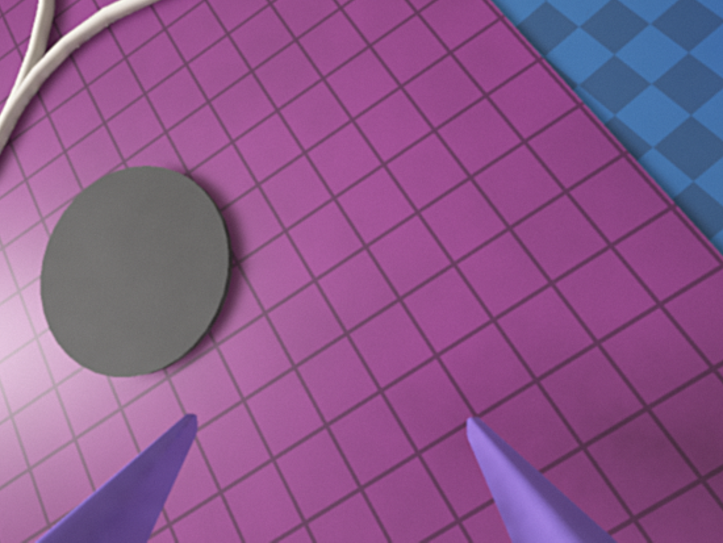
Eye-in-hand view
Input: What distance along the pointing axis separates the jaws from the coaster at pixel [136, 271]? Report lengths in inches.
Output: 2.5 in
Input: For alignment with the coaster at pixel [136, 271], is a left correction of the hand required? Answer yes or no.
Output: yes
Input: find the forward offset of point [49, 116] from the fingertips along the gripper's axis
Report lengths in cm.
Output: 10.2 cm
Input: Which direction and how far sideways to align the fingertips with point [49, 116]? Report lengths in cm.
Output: left: 13.3 cm
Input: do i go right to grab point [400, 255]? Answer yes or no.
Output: yes
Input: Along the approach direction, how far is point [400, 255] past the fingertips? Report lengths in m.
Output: 0.047 m
